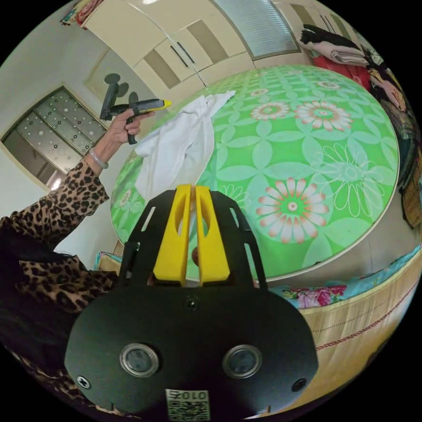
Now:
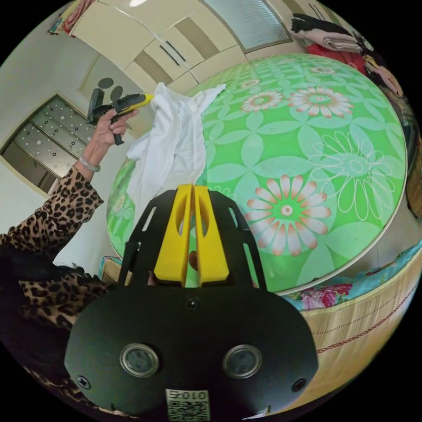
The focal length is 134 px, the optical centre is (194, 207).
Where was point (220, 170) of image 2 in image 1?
[232, 170]
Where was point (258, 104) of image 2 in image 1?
[266, 113]
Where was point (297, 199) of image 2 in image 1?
[301, 198]
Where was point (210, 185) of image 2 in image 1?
[223, 183]
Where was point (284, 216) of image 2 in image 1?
[290, 211]
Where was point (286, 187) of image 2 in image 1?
[291, 188]
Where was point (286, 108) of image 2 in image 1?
[292, 119]
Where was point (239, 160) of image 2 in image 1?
[250, 162]
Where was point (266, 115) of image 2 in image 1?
[274, 124]
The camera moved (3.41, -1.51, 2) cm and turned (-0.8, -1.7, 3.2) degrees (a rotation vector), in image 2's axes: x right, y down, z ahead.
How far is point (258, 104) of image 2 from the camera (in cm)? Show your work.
Same point in image 1: (266, 113)
Lens distortion: too large to triangulate
Depth ≈ 26.2 cm
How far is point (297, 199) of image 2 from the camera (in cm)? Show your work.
Same point in image 1: (301, 198)
Lens distortion: too large to triangulate
Depth ≈ 13.6 cm
